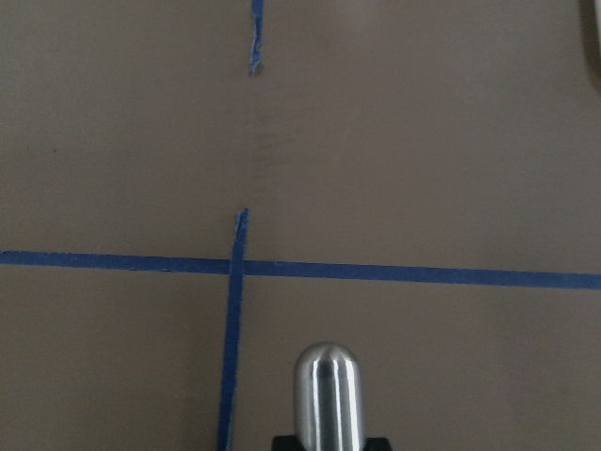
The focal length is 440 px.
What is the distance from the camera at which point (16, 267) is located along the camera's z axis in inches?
11.99

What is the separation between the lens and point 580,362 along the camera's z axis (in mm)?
266

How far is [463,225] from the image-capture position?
292 mm

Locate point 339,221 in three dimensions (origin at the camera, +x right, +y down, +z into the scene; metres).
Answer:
(0.026, -0.005, 0.298)

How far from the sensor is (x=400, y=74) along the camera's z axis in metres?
0.323

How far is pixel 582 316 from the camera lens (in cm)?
27.3

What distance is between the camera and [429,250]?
289 millimetres

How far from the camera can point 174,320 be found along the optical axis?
0.288 meters

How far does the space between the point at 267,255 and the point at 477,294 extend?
0.139 m

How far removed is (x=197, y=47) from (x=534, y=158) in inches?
10.31

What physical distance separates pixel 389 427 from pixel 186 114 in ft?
0.838

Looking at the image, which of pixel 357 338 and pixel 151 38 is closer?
pixel 357 338

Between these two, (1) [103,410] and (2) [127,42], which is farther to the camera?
(2) [127,42]

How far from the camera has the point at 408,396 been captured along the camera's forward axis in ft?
0.878

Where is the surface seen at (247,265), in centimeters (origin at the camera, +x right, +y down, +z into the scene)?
(-3.6, 2.5, 29.5)

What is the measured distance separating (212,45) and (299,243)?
173 millimetres

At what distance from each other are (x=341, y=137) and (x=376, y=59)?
0.226ft

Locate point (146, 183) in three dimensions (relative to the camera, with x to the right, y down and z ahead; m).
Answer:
(-0.111, -0.032, 0.314)

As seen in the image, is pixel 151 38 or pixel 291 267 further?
pixel 151 38

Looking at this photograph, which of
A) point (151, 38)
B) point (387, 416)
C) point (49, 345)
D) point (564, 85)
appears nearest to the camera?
point (387, 416)

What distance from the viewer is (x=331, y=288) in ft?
0.942

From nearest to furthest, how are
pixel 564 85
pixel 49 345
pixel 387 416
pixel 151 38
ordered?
pixel 387 416 < pixel 49 345 < pixel 564 85 < pixel 151 38

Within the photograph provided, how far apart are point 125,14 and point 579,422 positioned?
43.3 centimetres
